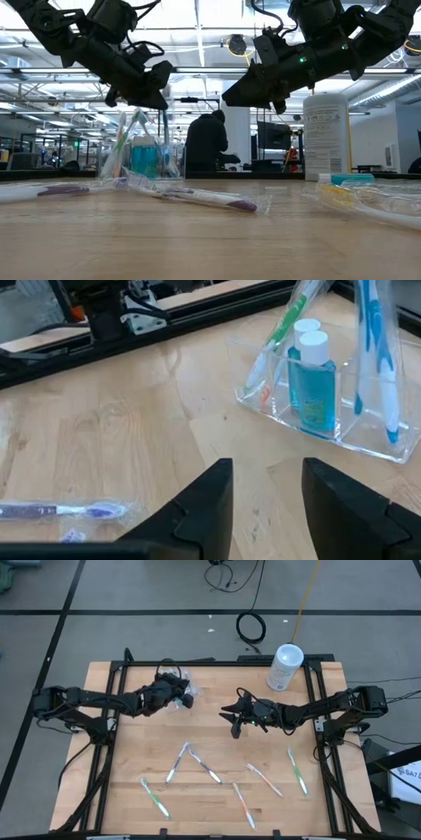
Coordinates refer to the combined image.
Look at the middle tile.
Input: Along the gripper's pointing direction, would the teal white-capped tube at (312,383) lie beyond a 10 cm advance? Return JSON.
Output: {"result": true}
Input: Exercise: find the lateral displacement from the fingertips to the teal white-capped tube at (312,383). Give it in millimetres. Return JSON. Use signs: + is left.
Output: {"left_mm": -55}
